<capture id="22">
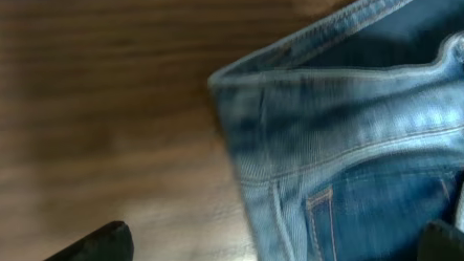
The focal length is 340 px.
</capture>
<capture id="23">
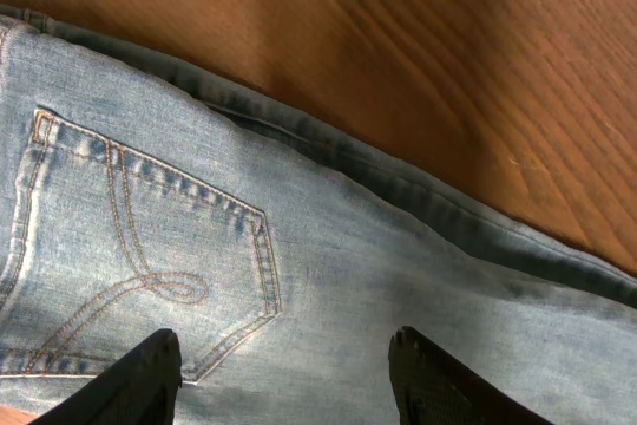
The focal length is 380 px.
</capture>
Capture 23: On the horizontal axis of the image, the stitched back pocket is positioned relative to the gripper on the left.
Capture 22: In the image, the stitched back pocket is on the right.
